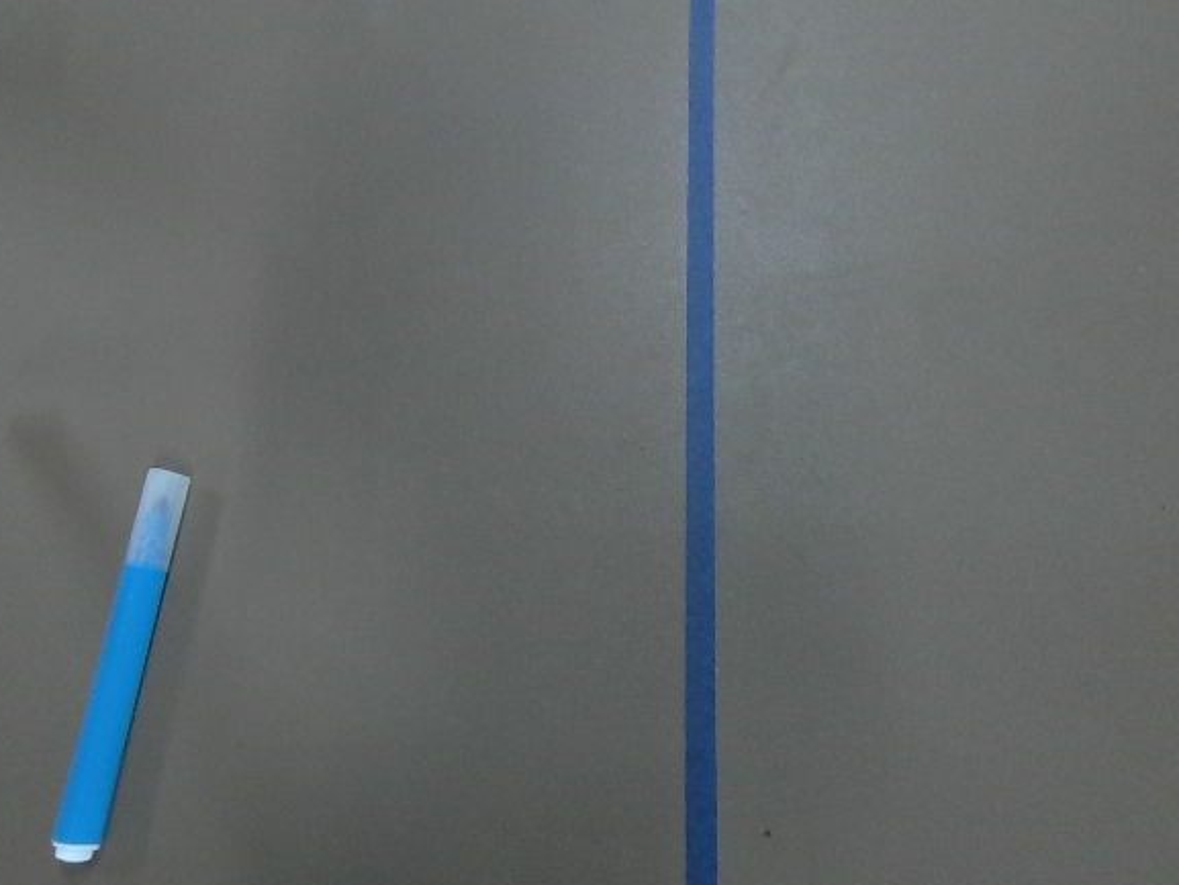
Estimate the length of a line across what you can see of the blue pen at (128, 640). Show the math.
True size ≈ 13.2 cm
Edges: (72, 861), (172, 473)
Size in the image = √((172 - 72)² + (861 - 473)²) = 401 px
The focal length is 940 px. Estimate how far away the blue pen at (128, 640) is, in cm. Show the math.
Distance = focal length · true size / size in the image = 940 · 13.2 / 401 = 30.9 cm
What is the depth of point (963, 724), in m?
0.30
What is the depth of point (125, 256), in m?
0.38
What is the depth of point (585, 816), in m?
0.31
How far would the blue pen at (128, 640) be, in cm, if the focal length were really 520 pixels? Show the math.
Distance = focal length · true size / size in the image = 520 · 13.2 / 401 = 17.1 cm
